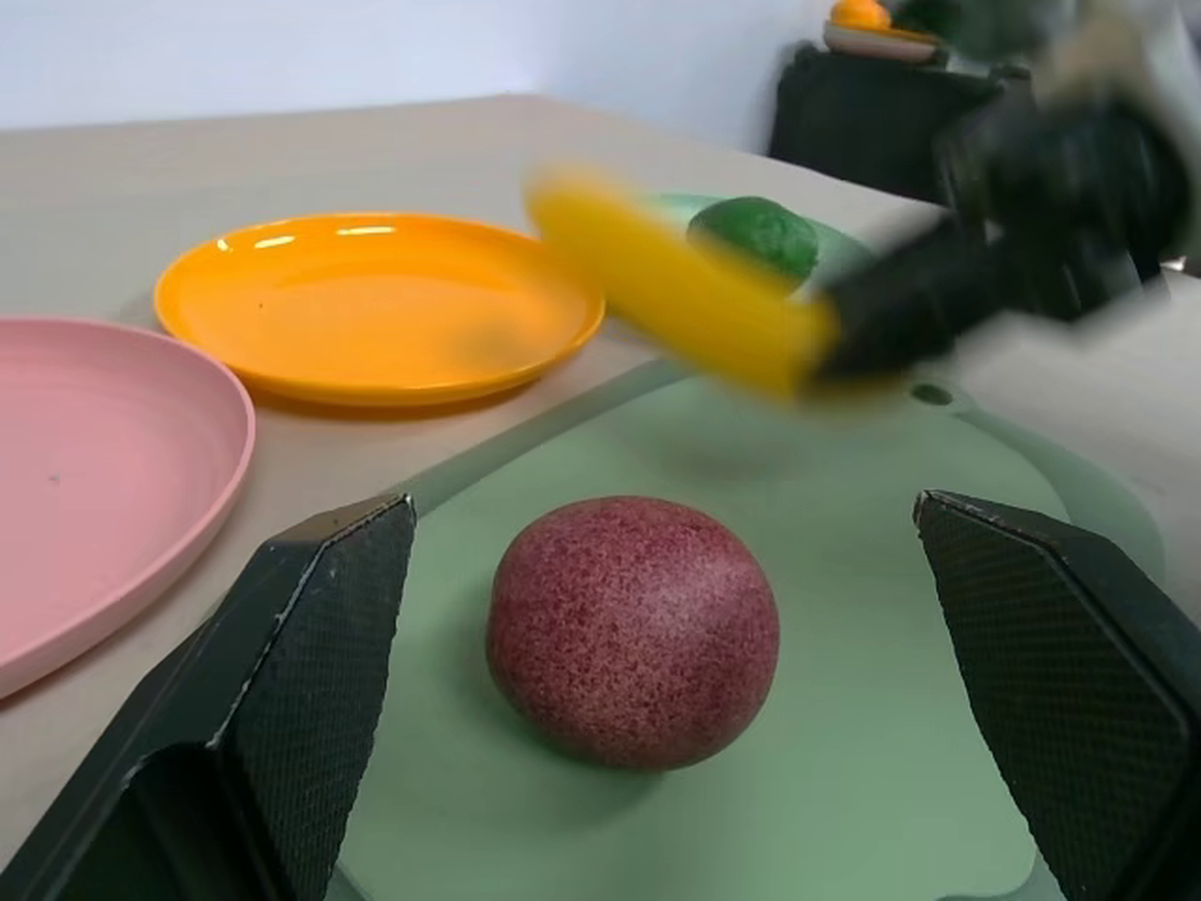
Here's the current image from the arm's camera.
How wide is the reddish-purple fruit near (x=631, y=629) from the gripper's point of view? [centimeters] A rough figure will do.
About 6 centimeters.
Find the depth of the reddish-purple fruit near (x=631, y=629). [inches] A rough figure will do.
About 6 inches.
